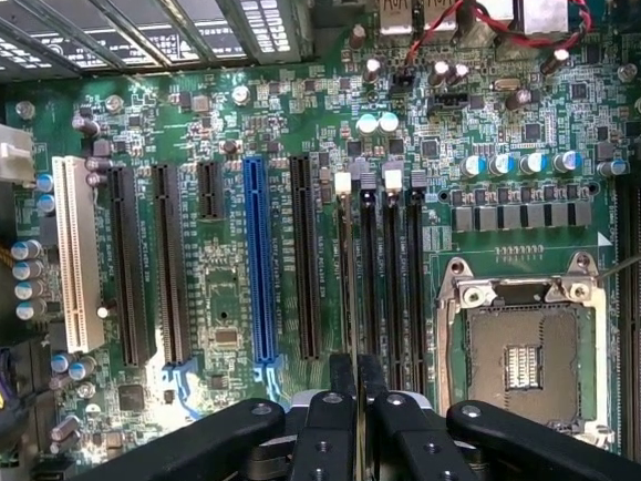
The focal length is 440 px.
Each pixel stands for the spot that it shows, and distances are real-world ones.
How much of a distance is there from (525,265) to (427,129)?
7.6 centimetres

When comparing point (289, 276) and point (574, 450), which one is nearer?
point (574, 450)

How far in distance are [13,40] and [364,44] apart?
0.139 metres

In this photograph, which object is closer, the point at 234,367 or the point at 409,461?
the point at 409,461

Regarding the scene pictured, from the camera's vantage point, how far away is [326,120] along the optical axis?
198 mm

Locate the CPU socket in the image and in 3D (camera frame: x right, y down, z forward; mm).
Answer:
[520, 357], at (92, 54, 198)

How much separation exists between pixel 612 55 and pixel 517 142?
5.7cm

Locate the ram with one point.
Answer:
(351,275)

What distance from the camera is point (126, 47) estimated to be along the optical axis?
0.576 feet

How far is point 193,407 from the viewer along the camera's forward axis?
20.6 centimetres

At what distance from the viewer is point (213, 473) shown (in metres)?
0.089

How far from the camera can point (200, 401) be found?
0.676 ft

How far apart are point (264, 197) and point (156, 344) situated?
0.086 meters

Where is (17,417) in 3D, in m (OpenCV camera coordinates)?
(-0.109, 0.064, 0.154)

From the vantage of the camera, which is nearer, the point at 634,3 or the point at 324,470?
the point at 324,470

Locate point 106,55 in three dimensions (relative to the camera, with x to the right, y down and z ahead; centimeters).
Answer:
(-9.0, -7.8, 18.2)

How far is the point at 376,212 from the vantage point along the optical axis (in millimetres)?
196

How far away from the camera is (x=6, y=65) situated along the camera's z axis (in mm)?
185

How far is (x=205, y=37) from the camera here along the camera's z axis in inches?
6.75
